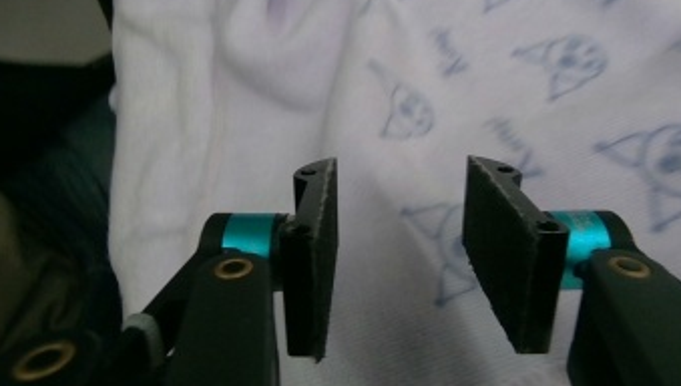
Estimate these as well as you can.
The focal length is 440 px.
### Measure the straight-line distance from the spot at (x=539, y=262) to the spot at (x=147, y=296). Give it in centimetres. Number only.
13.2

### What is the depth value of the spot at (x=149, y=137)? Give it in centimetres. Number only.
20.2

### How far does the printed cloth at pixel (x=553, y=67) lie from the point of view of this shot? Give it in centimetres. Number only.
15.0

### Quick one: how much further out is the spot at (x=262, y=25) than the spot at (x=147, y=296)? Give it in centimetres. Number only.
6.0

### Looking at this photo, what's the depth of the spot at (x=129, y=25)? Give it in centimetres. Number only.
26.1

